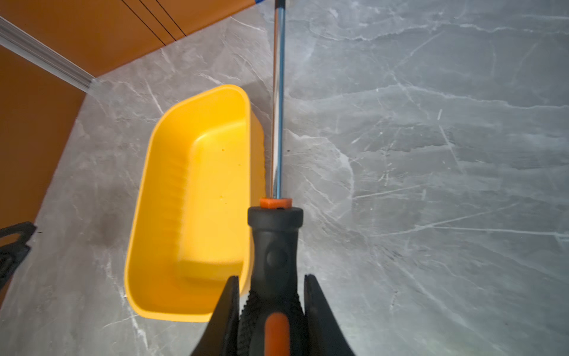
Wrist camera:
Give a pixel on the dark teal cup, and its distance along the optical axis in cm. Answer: Not found
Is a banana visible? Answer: No
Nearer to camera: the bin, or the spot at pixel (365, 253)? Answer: spot at pixel (365, 253)
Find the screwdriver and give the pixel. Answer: (273, 256)
